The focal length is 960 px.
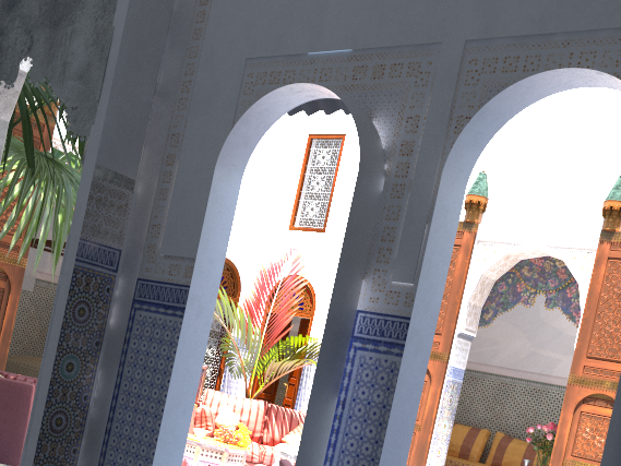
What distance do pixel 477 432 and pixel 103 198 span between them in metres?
7.17

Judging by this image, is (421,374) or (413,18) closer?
(421,374)

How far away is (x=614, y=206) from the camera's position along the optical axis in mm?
7546

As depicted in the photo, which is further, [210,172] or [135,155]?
[135,155]

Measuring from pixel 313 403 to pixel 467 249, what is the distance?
543cm

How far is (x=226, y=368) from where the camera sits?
9354mm

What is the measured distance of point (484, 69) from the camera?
10.2 ft

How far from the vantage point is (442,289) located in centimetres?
299

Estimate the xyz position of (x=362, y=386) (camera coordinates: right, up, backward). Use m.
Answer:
(0.17, -0.50, -3.09)

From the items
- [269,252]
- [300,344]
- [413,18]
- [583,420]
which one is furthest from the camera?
[269,252]

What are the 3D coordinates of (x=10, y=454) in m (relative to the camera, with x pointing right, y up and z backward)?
(-1.86, -1.36, -5.72)

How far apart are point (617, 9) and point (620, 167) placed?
16.7 feet

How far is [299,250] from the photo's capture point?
882 centimetres

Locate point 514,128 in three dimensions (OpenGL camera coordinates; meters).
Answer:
(1.70, 0.85, -8.40)

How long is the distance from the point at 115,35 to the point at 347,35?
3.19ft

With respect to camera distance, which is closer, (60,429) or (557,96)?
(60,429)

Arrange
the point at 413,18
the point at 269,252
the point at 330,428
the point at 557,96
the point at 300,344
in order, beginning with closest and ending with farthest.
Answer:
the point at 330,428, the point at 413,18, the point at 557,96, the point at 300,344, the point at 269,252

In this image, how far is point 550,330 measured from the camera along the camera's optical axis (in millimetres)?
10198

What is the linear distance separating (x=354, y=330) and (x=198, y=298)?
26.1 inches

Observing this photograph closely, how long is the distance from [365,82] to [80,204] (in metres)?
1.21

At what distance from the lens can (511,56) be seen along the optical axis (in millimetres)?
3070

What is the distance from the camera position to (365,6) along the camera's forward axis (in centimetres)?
348

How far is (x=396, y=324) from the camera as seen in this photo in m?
3.07
